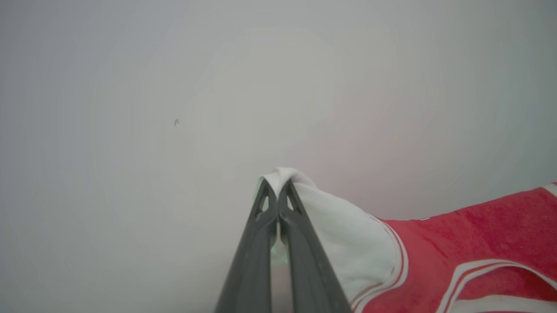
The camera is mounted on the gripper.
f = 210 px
Q1. Relative to the camera, is point column 431, row 57 farther off than point column 119, row 55? Write 1 for yes and 0 for no.
A1. 1

Q2. Please compute the straight-line distance between point column 431, row 57 and point column 161, row 59. In inches, please. Leave out the unit.
A2. 16.9

Q3. I'd like to know the distance between point column 351, row 98 and point column 368, row 82. In inches, please. Leave out the unit.
A3. 1.5

